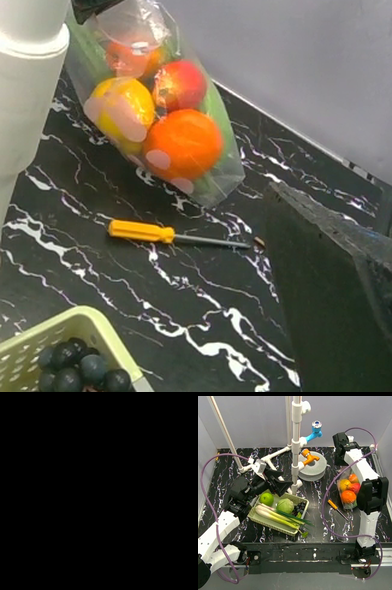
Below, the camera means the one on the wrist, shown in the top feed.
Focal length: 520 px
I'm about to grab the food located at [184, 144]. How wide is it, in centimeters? Probably around 7.7 centimeters.
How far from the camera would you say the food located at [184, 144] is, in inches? Close to 20.3 inches.
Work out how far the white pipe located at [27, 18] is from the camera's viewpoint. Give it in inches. The camera is 6.5 inches from the white pipe located at [27, 18].
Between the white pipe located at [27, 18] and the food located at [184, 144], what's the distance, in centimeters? ~36.6 centimeters
